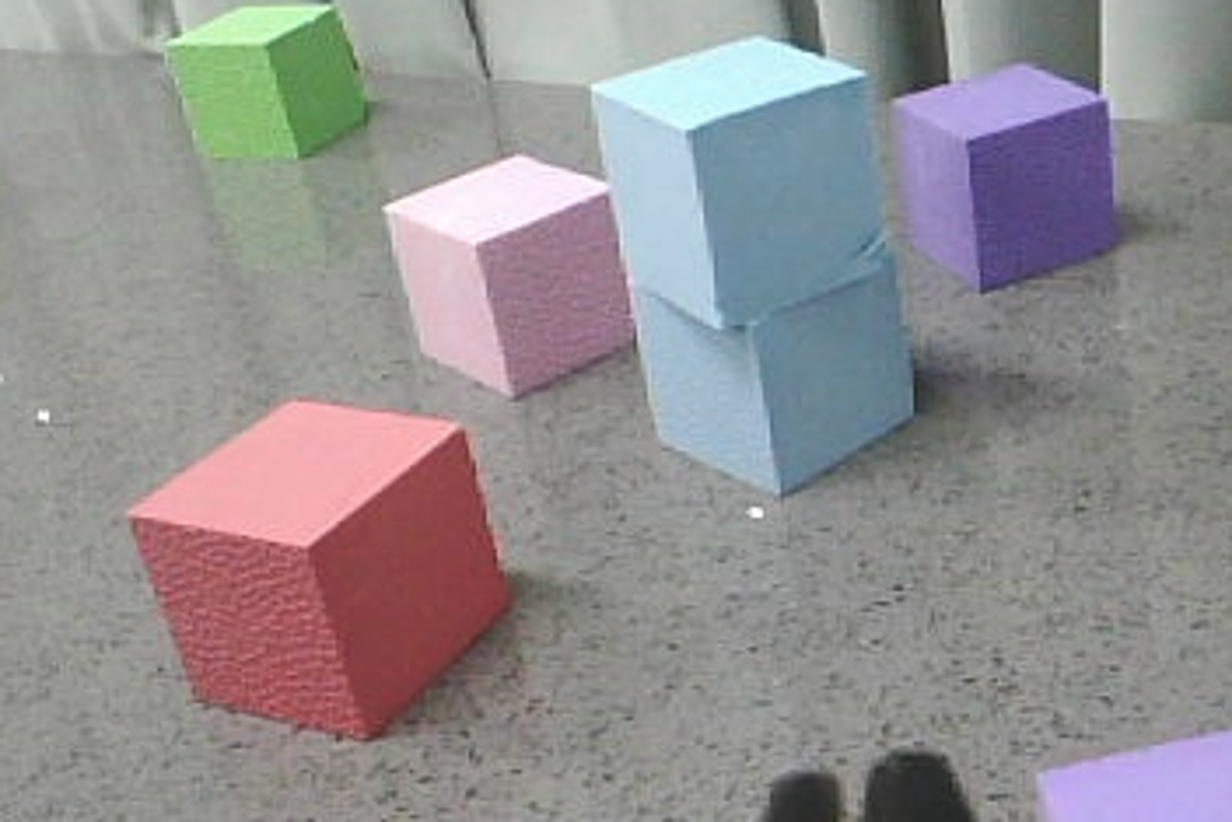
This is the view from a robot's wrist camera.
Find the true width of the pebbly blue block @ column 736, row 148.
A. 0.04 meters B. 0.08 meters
B
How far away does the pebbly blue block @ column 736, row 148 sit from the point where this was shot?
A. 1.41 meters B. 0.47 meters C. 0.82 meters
B
